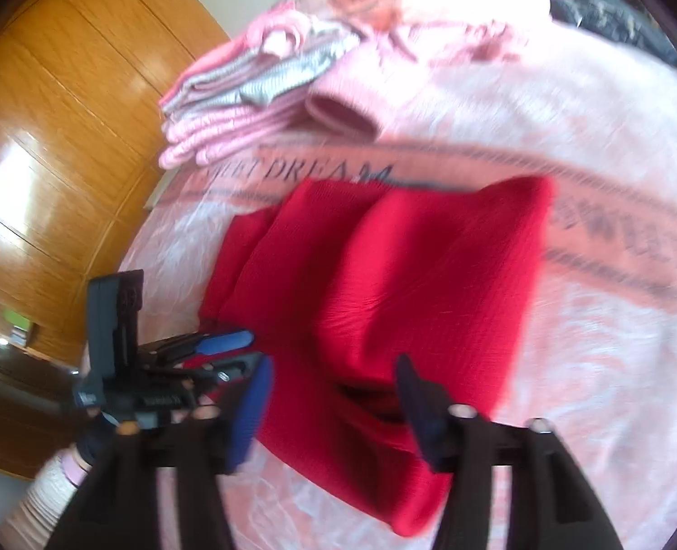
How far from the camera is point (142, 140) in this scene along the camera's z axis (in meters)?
1.206

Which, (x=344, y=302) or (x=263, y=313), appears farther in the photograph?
(x=263, y=313)

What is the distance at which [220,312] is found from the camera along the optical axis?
0.945ft

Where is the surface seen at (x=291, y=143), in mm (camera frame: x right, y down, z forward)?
(-75, -215, 411)

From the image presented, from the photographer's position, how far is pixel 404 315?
6.83 inches

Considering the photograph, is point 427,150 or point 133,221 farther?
point 133,221

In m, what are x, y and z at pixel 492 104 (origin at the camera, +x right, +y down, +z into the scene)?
(0.215, -0.238, 0.289)

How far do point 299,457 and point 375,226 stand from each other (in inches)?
7.68

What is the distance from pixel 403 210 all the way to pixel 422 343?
12.2cm

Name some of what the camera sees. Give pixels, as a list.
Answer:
- bedspread [582, 363]

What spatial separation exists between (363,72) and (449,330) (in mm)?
342

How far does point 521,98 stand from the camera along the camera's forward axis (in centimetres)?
27.6

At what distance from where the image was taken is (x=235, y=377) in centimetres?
18.6

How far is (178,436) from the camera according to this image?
0.062 meters

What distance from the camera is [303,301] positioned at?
0.251m

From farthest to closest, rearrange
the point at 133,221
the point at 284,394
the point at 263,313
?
the point at 133,221, the point at 263,313, the point at 284,394

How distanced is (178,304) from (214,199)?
0.190m

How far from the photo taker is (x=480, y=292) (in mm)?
149
